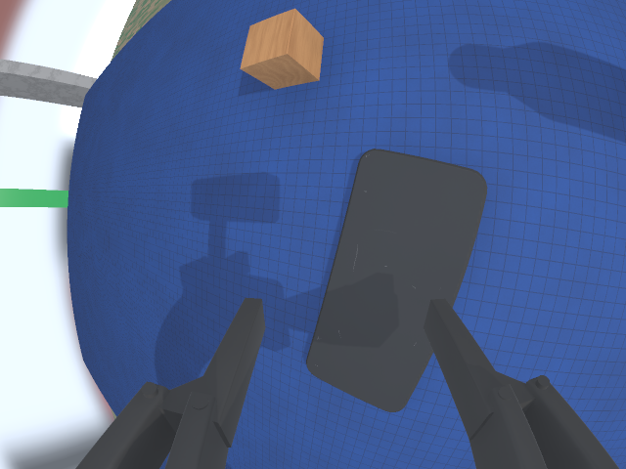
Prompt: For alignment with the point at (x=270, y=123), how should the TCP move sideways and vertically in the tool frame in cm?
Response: 5.1 cm left, then 7.9 cm up

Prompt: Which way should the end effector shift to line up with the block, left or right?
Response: left

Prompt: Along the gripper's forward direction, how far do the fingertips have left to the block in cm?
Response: about 7.9 cm

